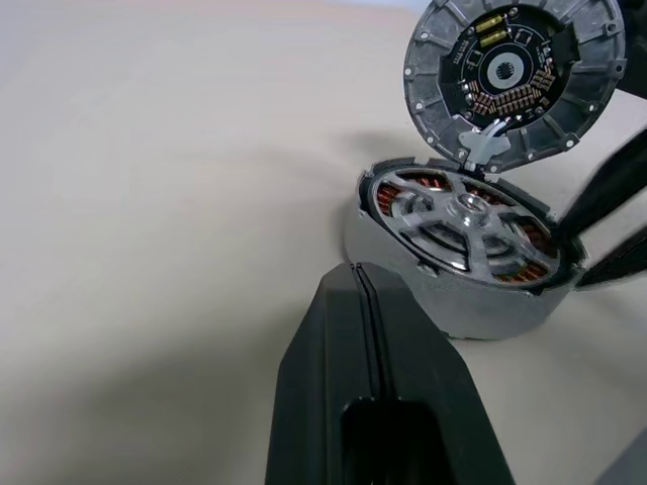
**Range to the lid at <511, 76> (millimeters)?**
167 mm

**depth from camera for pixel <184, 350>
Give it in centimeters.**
12.4 cm

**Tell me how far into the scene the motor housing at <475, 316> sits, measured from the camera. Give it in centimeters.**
13.9 cm

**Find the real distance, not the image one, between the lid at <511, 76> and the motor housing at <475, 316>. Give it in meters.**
0.104 m

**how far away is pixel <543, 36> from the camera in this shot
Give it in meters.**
0.155 m

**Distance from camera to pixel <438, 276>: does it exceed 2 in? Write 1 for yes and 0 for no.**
1

